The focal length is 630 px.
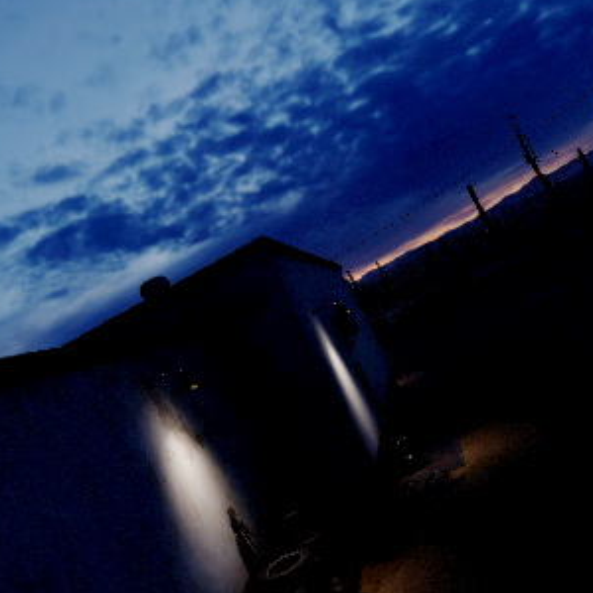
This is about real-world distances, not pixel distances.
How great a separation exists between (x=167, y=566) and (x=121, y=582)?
85 cm

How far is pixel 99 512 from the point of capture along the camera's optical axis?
557 centimetres

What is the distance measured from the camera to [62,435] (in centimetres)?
563

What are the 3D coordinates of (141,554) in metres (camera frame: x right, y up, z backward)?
(-1.51, -2.51, -5.84)

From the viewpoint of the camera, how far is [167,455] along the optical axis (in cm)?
733

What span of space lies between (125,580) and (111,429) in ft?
5.23

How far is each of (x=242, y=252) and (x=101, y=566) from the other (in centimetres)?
619

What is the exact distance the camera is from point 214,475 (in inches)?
327

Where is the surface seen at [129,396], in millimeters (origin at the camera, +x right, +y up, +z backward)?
(-1968, -1202, -7195)

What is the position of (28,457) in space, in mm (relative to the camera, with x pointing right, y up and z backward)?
(-2238, -1363, -5051)

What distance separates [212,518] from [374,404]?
7981 millimetres

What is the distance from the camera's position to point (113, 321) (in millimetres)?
10936

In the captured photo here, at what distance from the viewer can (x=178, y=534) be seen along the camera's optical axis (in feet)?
21.9

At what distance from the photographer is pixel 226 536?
25.4ft

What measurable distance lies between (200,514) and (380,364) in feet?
44.7

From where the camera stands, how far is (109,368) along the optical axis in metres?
7.08

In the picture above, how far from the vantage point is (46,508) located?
16.2 feet
